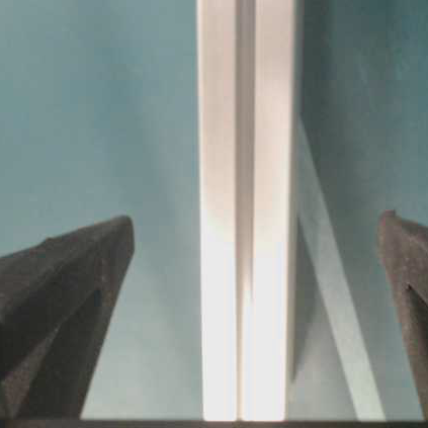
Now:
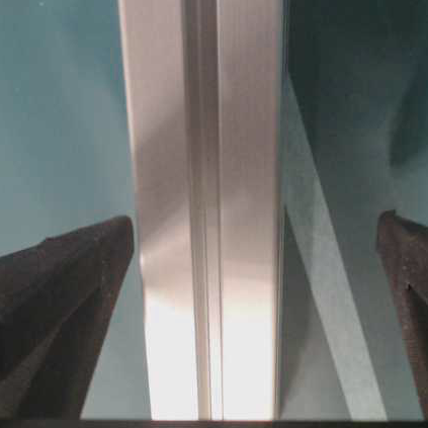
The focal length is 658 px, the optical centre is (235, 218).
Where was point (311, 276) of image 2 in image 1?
[318, 271]
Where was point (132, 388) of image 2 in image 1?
[183, 363]
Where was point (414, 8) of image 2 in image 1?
[382, 78]
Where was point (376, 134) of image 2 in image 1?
[361, 164]
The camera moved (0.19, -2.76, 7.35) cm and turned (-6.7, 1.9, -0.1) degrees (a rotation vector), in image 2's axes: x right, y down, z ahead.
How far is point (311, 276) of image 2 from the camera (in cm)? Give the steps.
Same point in image 1: (318, 271)
Lens distortion: small
Without the rotation = (318, 271) rotated by (6.7, -1.9, 0.1) degrees = (296, 194)
Shift in y = 194 - 276 = -82 px
Pixels from centre = 194 - 218 = -24 px
Depth = (focal length · move down - pixels from centre · move ahead) / shift = (658 · (-2.76) - (-24) · 7.35) / (-82) = (-1816.08 - (-176.4)) / (-82) = -1639.68 / (-82) = 20.0 cm
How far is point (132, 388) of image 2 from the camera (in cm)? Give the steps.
Same point in image 1: (183, 363)
Lens distortion: small
Without the rotation = (183, 363) rotated by (6.7, -1.9, 0.1) degrees = (162, 284)
Shift in y = 284 - 388 = -104 px
Pixels from centre = 284 - 218 = 66 px
Depth = (focal length · move down - pixels from centre · move ahead) / shift = (658 · (-2.76) - 66 · 7.35) / (-104) = (-1816.08 - 485.1) / (-104) = -2301.18 / (-104) = 22.1 cm
